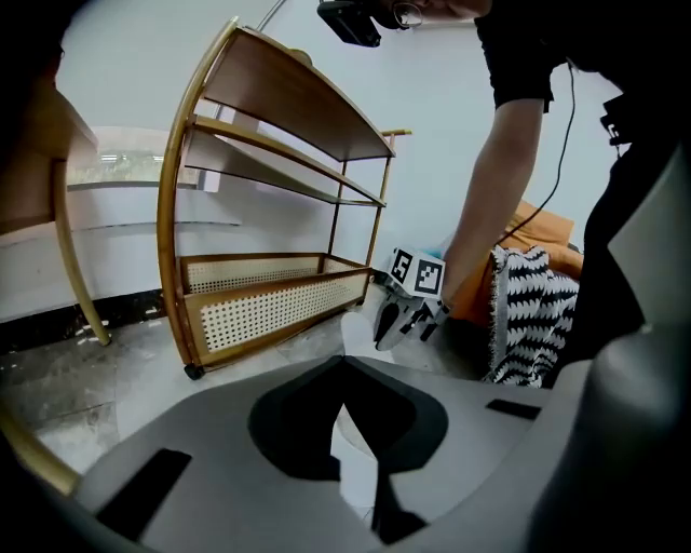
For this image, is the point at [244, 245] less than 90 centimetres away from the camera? Yep.
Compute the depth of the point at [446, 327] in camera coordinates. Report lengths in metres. I'd estimate 0.689 metres.
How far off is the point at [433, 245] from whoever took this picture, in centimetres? Roughly 97.0 centimetres.
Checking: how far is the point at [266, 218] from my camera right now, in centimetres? Maybe 56.7 centimetres.
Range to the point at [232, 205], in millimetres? It's 445 millimetres away.
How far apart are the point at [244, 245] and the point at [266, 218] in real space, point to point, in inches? Best guess: 5.2 inches.
